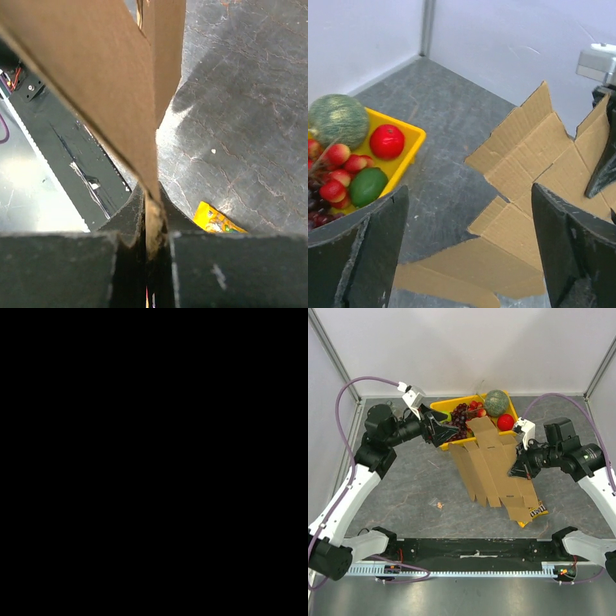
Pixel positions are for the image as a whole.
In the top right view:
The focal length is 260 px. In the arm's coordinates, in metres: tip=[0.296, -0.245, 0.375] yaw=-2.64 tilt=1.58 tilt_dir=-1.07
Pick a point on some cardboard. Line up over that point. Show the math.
Cardboard: pixel (540, 176)
Where the gripper would land: (439, 284)
Error right in the picture: about 0.088 m
Error up in the picture: about 0.075 m
Picture right, in the arm's axes = (cos(yaw), sin(yaw)) = (cos(-2.64), sin(-2.64)) = (-0.877, -0.481)
Picture up, in the arm's axes = (-sin(yaw), cos(yaw)) = (0.481, -0.877)
Move = error right * picture right + error up * picture up = 0.088 * (-0.877, -0.481) + 0.075 * (0.481, -0.877) = (-0.041, -0.108) m
New position = tip + move = (0.296, -0.245) + (-0.041, -0.108) = (0.255, -0.353) m
Distance to move = sqrt((-0.041)^2 + (-0.108)^2) = 0.116 m
Lined up to begin with (within 0.02 m)? 0.116 >= 0.02, so no
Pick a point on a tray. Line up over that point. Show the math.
Tray: pixel (405, 162)
Where the gripper would land: (439, 284)
Error right in the picture: about -0.081 m
Error up in the picture: about 0.245 m
Picture right, in the arm's axes = (cos(yaw), sin(yaw)) = (cos(-2.64), sin(-2.64)) = (-0.877, -0.481)
Picture up, in the arm's axes = (-sin(yaw), cos(yaw)) = (0.481, -0.877)
Move = error right * picture right + error up * picture up = -0.081 * (-0.877, -0.481) + 0.245 * (0.481, -0.877) = (0.189, -0.176) m
New position = tip + move = (0.296, -0.245) + (0.189, -0.176) = (0.485, -0.421) m
Distance to move = sqrt(0.189^2 + (-0.176)^2) = 0.258 m
Lined up to begin with (within 0.02 m)? 0.258 >= 0.02, so no
